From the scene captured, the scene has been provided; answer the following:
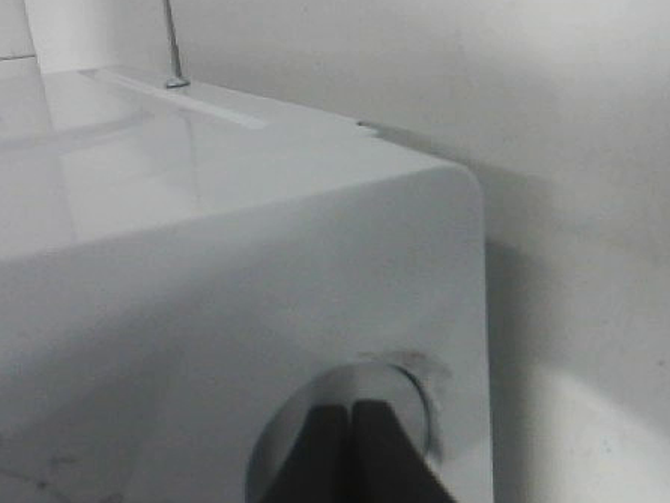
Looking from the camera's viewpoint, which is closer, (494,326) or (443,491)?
(443,491)

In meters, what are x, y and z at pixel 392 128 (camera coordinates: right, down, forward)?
(0.013, -0.028, 0.169)

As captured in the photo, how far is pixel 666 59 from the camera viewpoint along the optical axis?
103 mm

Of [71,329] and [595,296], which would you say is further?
[595,296]

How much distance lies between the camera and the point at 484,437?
131mm

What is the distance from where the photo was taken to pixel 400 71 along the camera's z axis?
16.1 centimetres

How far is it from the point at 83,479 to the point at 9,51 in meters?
0.753

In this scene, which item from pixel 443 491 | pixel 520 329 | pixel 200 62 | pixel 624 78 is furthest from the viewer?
pixel 200 62

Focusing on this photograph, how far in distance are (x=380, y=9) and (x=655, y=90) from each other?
74 mm

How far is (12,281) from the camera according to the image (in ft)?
0.296

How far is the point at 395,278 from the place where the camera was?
0.374ft

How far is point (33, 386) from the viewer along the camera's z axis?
0.307 ft

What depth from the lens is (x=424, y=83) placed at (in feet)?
0.506

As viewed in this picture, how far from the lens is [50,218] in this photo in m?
0.106

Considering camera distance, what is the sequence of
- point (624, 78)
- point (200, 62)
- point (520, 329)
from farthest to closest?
point (200, 62)
point (520, 329)
point (624, 78)

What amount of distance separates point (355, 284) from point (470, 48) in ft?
0.181

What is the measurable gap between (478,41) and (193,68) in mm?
180

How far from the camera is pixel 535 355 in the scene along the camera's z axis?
141 mm

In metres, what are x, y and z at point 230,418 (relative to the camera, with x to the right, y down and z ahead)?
(-0.015, 0.024, 0.107)

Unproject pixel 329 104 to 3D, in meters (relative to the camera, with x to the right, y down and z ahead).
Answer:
(-0.001, -0.038, 0.194)

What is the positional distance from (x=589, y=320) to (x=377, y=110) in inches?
2.84

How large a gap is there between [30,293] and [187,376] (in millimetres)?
23
